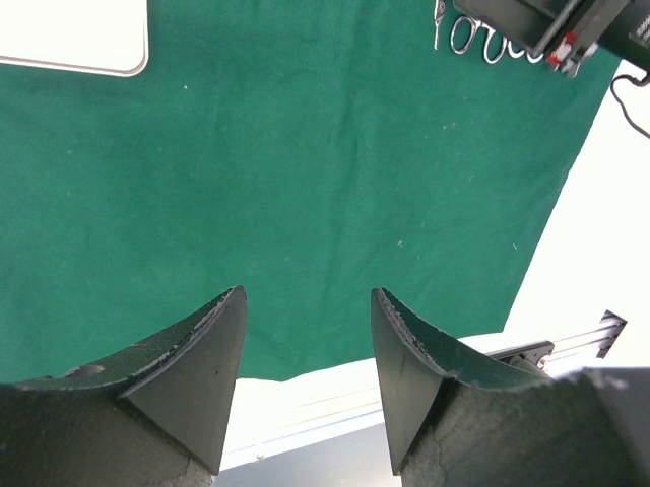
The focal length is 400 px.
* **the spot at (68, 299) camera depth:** 0.283 metres
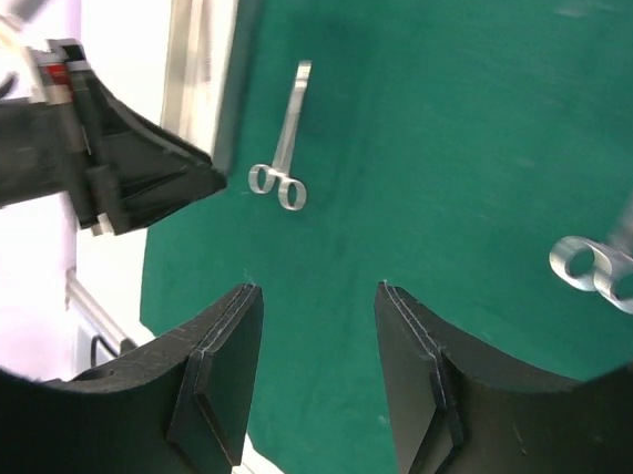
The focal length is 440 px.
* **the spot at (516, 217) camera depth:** 0.278 metres
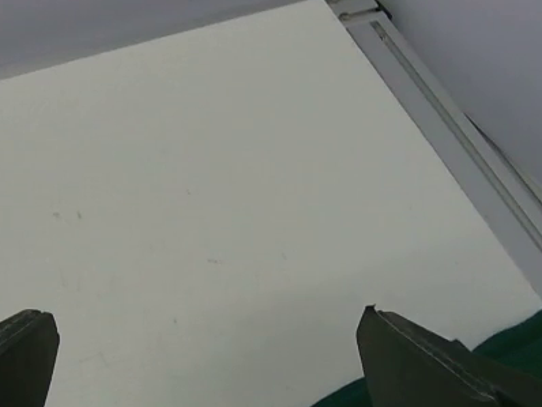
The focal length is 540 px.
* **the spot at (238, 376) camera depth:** 0.297 metres
